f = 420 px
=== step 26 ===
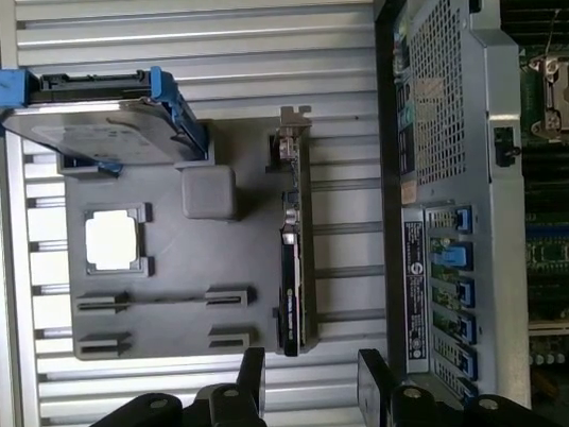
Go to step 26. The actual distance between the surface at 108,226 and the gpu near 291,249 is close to 16.4 cm.
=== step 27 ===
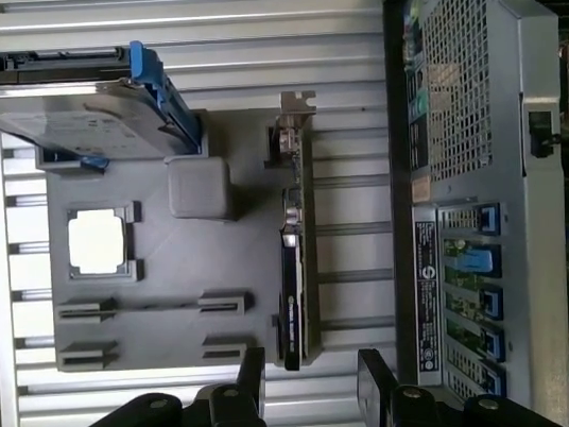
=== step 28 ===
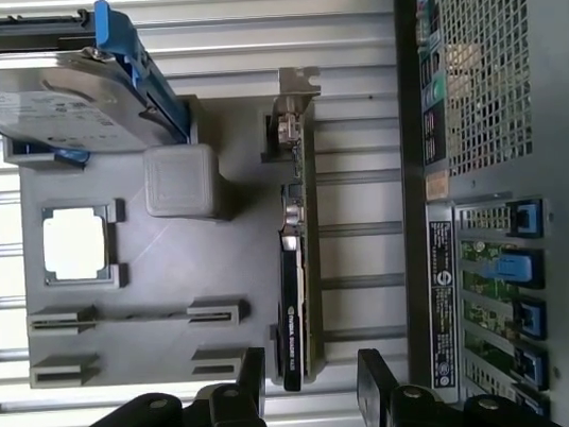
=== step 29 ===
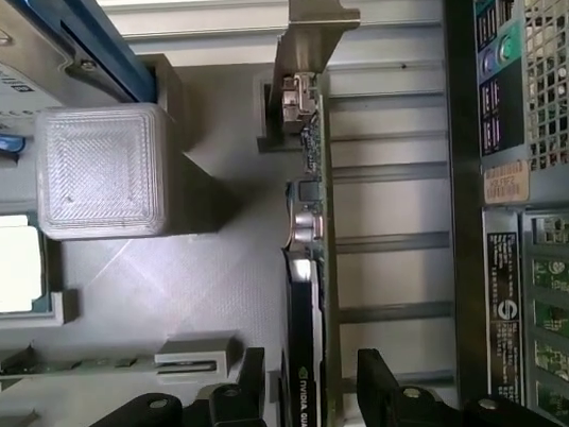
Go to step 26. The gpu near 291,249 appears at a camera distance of 29.6 cm.
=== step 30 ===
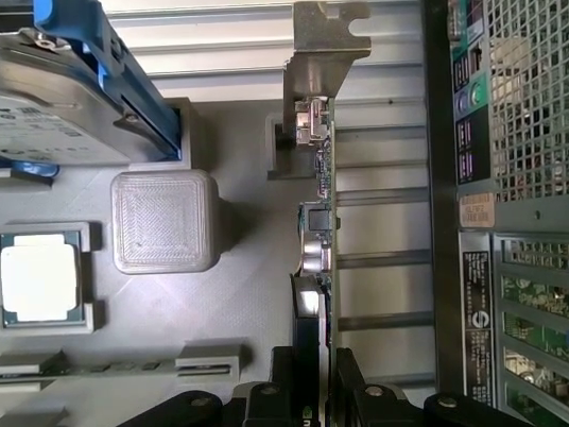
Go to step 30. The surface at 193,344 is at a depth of 25.2 cm.
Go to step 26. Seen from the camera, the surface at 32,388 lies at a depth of 37.0 cm.
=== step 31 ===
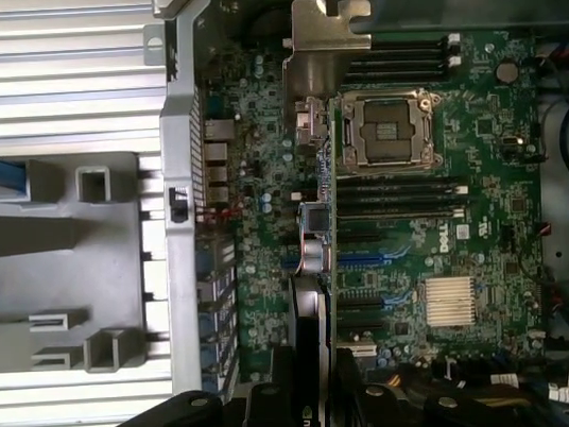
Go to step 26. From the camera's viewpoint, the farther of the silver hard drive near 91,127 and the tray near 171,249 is the tray.
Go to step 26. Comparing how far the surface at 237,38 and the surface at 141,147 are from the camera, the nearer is the surface at 141,147.
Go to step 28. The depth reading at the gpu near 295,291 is 23.2 cm.
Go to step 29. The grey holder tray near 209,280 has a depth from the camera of 22.5 cm.
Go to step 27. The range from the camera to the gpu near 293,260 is 26.7 cm.
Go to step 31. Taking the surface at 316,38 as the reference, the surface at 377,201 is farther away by 24.1 cm.
